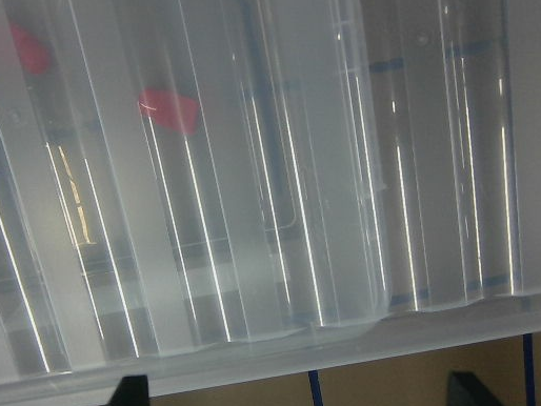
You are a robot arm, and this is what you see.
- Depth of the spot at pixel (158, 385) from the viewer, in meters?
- The spot at pixel (158, 385) sits about 0.332 meters away.
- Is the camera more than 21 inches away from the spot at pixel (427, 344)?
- No.
